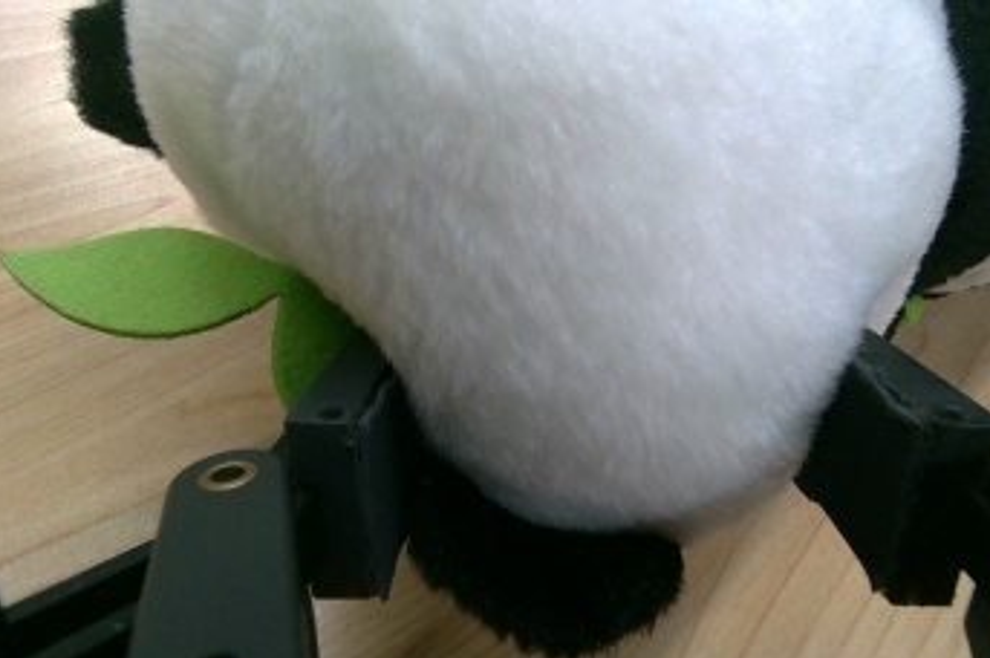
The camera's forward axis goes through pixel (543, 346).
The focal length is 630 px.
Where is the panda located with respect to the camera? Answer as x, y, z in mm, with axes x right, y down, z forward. (7, -15, 63)
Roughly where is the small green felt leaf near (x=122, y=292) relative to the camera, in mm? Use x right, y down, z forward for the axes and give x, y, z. (-86, -11, 127)
